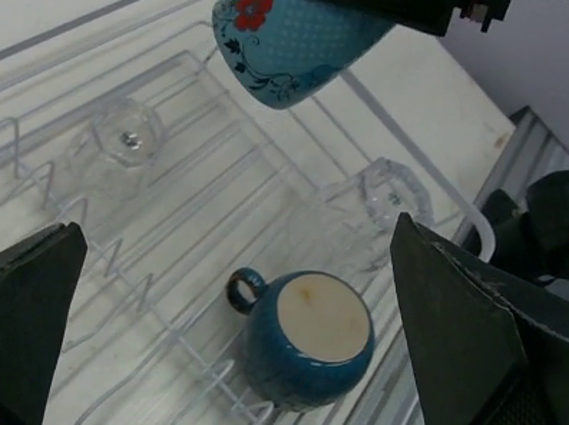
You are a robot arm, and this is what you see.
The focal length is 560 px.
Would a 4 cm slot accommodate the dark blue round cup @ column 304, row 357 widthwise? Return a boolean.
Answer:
false
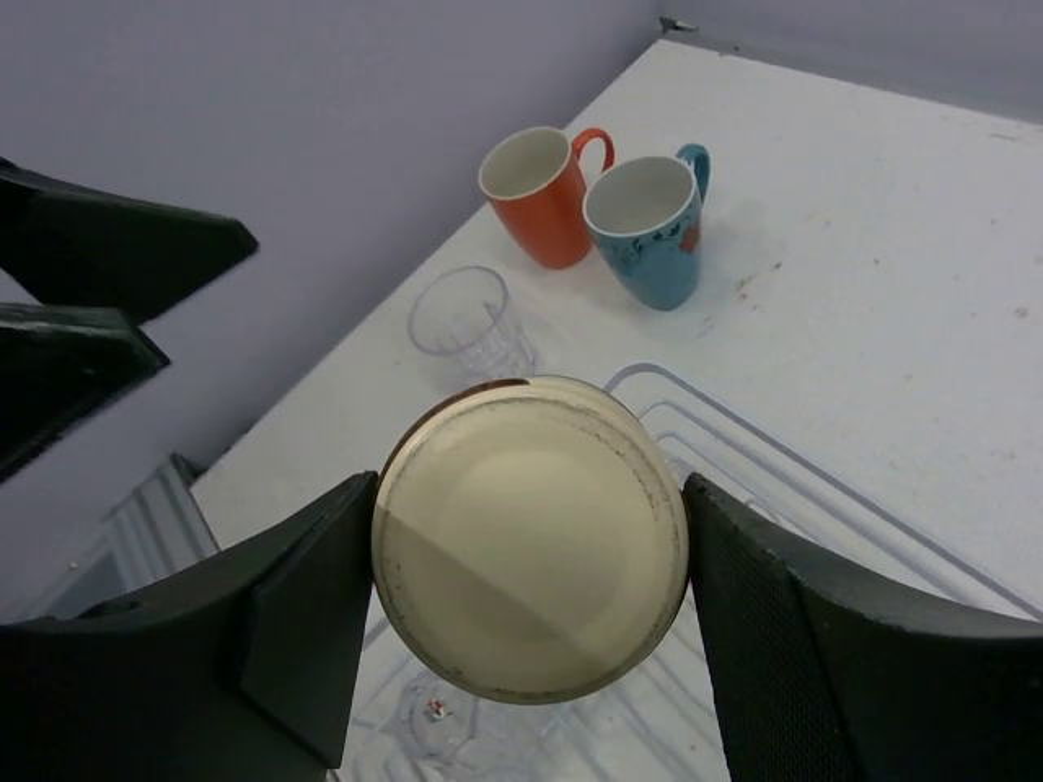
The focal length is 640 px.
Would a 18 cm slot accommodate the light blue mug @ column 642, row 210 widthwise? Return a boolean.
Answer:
true
